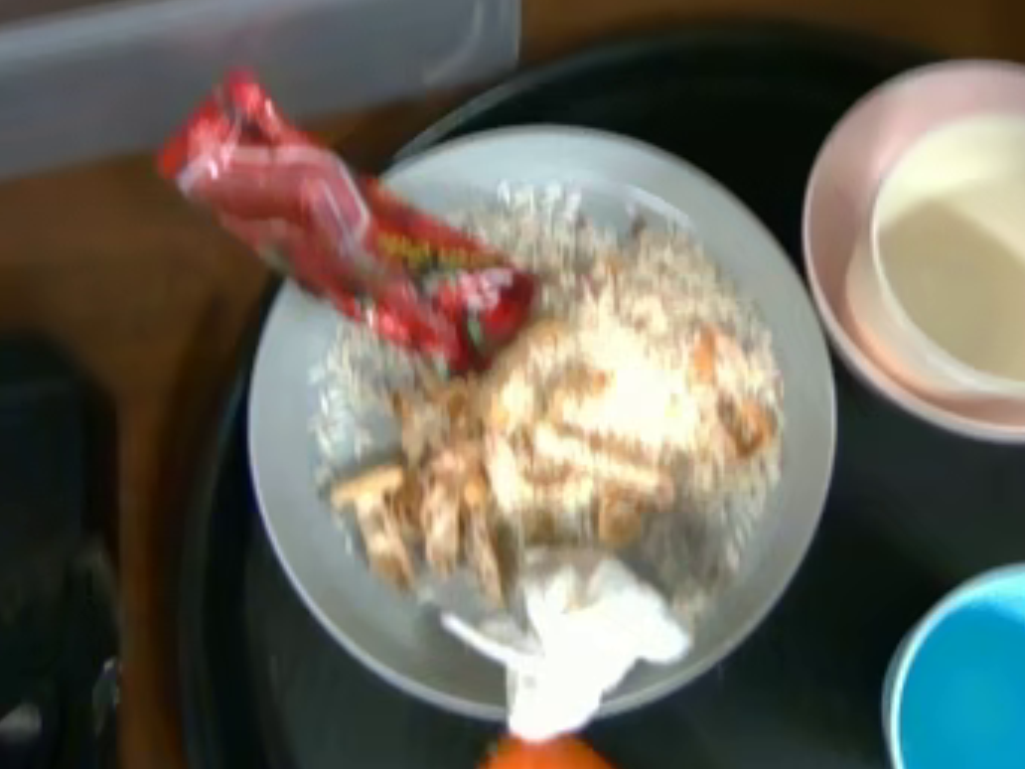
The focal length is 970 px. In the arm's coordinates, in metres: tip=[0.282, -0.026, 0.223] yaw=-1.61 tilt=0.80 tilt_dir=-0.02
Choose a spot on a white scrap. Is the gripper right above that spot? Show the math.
White scrap: pixel (567, 624)
Going straight down, the gripper lands at: (597, 589)
Offset right in the picture ≈ -0.009 m
Offset up in the picture ≈ -0.010 m
Picture right, in the arm's axes = (cos(yaw), sin(yaw)) = (cos(-1.61), sin(-1.61)) = (-0.039, -0.999)
Picture up, in the arm's axes = (-sin(yaw), cos(yaw)) = (0.999, -0.039)
Move = offset right · picture right + offset up · picture up = -0.009 · (-0.039, -0.999) + (-0.010) · (0.999, -0.039) = (-0.010, 0.009) m
Target = tip + move = (0.282, -0.026) + (-0.010, 0.009) = (0.272, -0.017) m
Distance to move = √((-0.010)² + 0.009²) = 0.013 m
Lined up (within 0.02 m)? 0.013 < 0.02, so yes
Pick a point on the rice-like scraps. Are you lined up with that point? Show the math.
Rice-like scraps: pixel (624, 403)
Going straight down, the gripper lands at: (597, 589)
Offset right in the picture ≈ 0.008 m
Offset up in the picture ≈ 0.055 m
Picture right, in the arm's axes = (cos(yaw), sin(yaw)) = (cos(-1.61), sin(-1.61)) = (-0.039, -0.999)
Picture up, in the arm's axes = (-sin(yaw), cos(yaw)) = (0.999, -0.039)
Move = offset right · picture right + offset up · picture up = 0.008 · (-0.039, -0.999) + 0.055 · (0.999, -0.039) = (0.055, -0.010) m
Target = tip + move = (0.282, -0.026) + (0.055, -0.010) = (0.337, -0.036) m
Distance to move = √(0.055² + (-0.010)²) = 0.056 m
Lined up (within 0.02 m)? 0.056 ≥ 0.02, so no
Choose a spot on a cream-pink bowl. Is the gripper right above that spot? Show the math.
Cream-pink bowl: pixel (838, 269)
Going straight down, the gripper lands at: (597, 589)
Offset right in the picture ≈ 0.074 m
Offset up in the picture ≈ 0.094 m
Picture right, in the arm's axes = (cos(yaw), sin(yaw)) = (cos(-1.61), sin(-1.61)) = (-0.039, -0.999)
Picture up, in the arm's axes = (-sin(yaw), cos(yaw)) = (0.999, -0.039)
Move = offset right · picture right + offset up · picture up = 0.074 · (-0.039, -0.999) + 0.094 · (0.999, -0.039) = (0.091, -0.078) m
Target = tip + move = (0.282, -0.026) + (0.091, -0.078) = (0.373, -0.104) m
Distance to move = √(0.091² + (-0.078)²) = 0.120 m
Lined up (within 0.02 m)? 0.120 ≥ 0.02, so no
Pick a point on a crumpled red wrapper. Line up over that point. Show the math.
Crumpled red wrapper: pixel (341, 239)
Going straight down, the gripper lands at: (597, 589)
Offset right in the picture ≈ -0.062 m
Offset up in the picture ≈ 0.079 m
Picture right, in the arm's axes = (cos(yaw), sin(yaw)) = (cos(-1.61), sin(-1.61)) = (-0.039, -0.999)
Picture up, in the arm's axes = (-sin(yaw), cos(yaw)) = (0.999, -0.039)
Move = offset right · picture right + offset up · picture up = -0.062 · (-0.039, -0.999) + 0.079 · (0.999, -0.039) = (0.081, 0.059) m
Target = tip + move = (0.282, -0.026) + (0.081, 0.059) = (0.363, 0.033) m
Distance to move = √(0.081² + 0.059²) = 0.100 m
Lined up before the move (within 0.02 m)? 0.100 ≥ 0.02, so no
